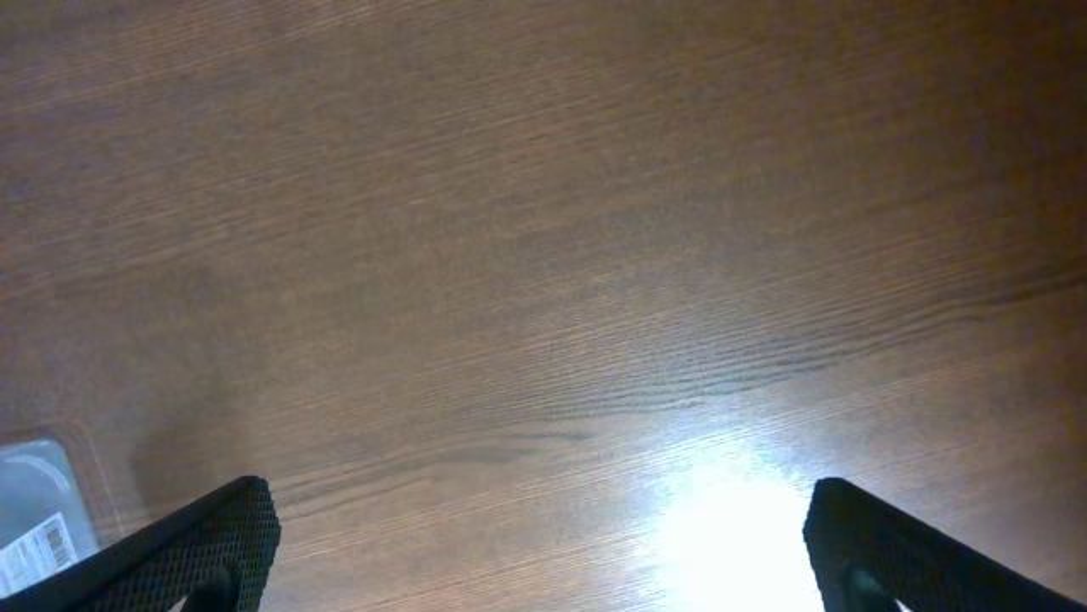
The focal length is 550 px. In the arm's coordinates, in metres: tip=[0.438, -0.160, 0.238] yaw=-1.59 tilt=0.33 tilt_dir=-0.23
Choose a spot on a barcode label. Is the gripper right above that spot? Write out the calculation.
Barcode label: pixel (38, 553)
Where the gripper would land: (511, 317)
Offset right in the picture ≈ -0.258 m
Offset up in the picture ≈ -0.122 m
Picture right, in the arm's axes = (cos(yaw), sin(yaw)) = (cos(-1.59), sin(-1.59)) = (-0.019, -1.000)
Picture up, in the arm's axes = (-sin(yaw), cos(yaw)) = (1.000, -0.019)
Move = offset right × picture right + offset up × picture up = -0.258 × (-0.019, -1.000) + (-0.122) × (1.000, -0.019) = (-0.117, 0.260) m
Target = tip + move = (0.438, -0.160) + (-0.117, 0.260) = (0.321, 0.100) m
Distance to move = √((-0.117)² + 0.260²) = 0.285 m
Lined up (within 0.02 m)? 0.285 ≥ 0.02, so no
